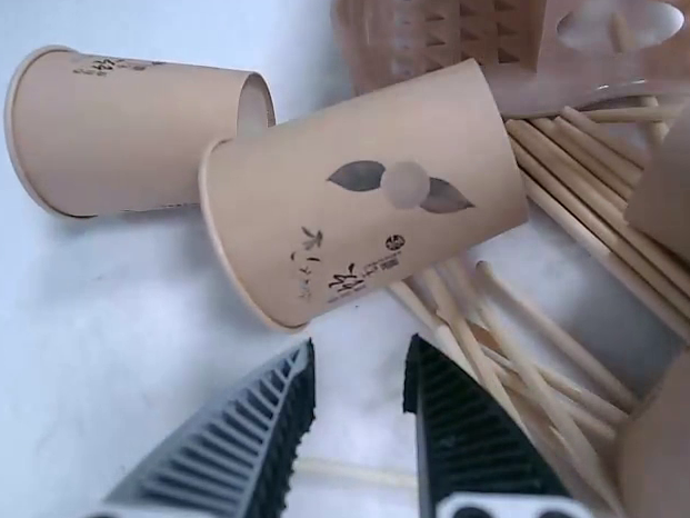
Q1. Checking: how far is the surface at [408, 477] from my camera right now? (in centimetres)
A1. 16.5 centimetres

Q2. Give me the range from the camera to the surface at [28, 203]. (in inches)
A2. 9.8 inches

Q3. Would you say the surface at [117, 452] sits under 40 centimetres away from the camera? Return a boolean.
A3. true

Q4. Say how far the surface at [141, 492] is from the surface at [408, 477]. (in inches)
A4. 4.2 inches

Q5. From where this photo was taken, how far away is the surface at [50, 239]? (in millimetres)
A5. 238 millimetres

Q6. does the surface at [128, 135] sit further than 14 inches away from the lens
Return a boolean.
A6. false

